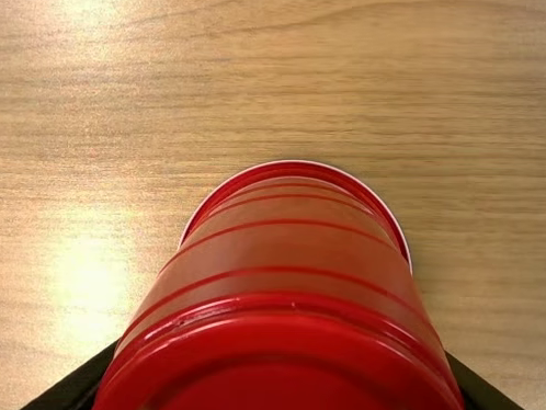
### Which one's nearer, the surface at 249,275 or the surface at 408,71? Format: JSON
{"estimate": "surface at 249,275"}

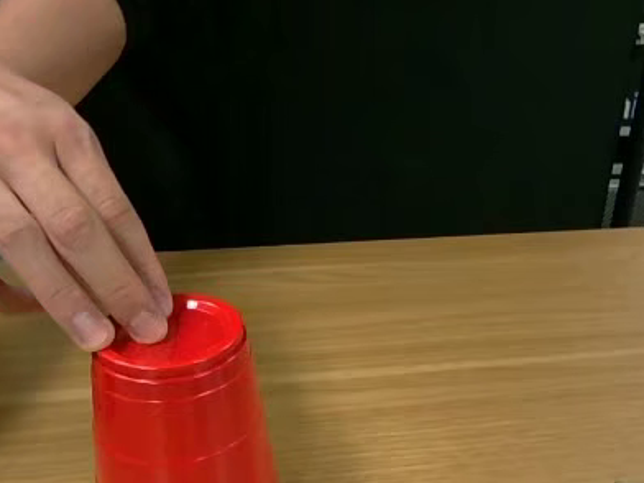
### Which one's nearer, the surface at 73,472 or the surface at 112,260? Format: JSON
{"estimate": "surface at 112,260"}

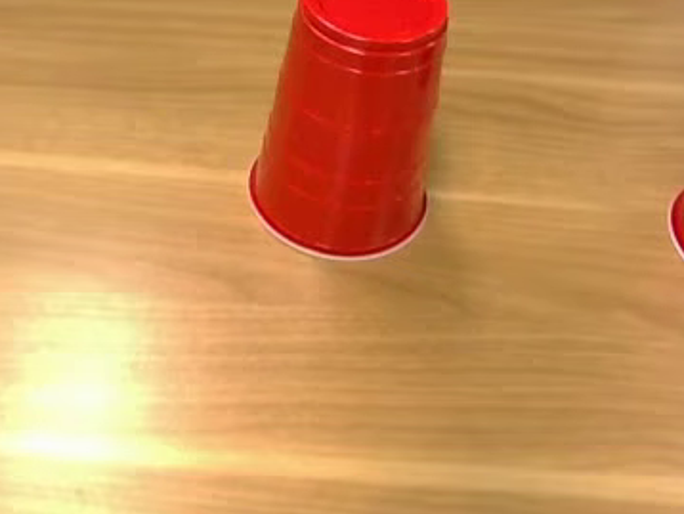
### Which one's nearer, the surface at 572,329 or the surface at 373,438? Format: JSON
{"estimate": "surface at 373,438"}

